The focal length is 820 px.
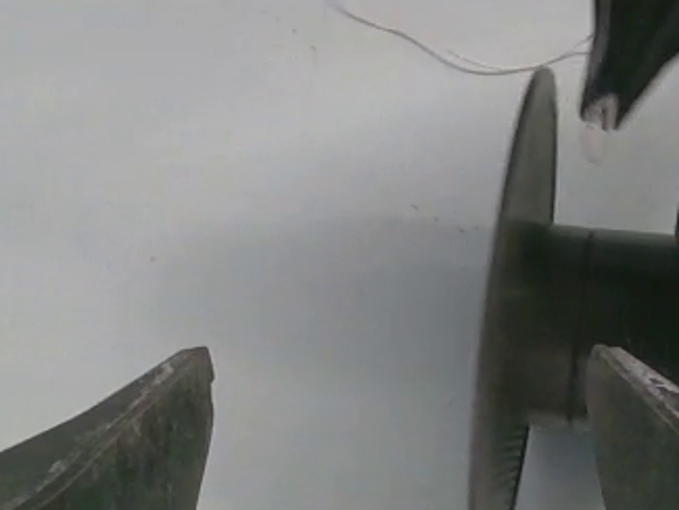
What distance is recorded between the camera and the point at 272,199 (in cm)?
48.2

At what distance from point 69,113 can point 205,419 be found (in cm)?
44.1

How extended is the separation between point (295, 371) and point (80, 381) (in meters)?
0.129

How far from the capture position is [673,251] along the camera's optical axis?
0.282 m

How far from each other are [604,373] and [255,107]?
39.9 cm

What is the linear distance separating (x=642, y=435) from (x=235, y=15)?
473mm

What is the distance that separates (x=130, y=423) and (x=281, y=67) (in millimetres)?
427

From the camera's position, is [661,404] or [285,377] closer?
[661,404]

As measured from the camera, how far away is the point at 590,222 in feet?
1.396

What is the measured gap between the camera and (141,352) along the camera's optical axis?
0.471 metres

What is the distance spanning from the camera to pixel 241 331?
1.505ft

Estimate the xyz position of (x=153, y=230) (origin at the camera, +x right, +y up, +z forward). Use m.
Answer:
(-0.111, 0.016, 0.496)

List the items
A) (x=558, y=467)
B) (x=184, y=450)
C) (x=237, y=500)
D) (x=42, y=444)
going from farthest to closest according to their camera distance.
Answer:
(x=237, y=500)
(x=558, y=467)
(x=184, y=450)
(x=42, y=444)

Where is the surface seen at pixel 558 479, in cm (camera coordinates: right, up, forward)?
(10.6, -10.8, 38.6)

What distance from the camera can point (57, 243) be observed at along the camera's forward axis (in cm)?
51.1

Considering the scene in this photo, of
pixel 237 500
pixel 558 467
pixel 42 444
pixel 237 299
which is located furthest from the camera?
pixel 237 299

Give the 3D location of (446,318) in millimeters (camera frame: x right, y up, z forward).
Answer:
(57, -33, 429)

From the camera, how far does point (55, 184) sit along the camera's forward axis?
52.7 cm

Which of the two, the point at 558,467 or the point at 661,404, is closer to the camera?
the point at 661,404

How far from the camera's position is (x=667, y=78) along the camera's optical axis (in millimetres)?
440

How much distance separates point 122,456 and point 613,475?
77mm

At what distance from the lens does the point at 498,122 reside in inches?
18.07

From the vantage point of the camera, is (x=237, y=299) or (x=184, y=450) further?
(x=237, y=299)
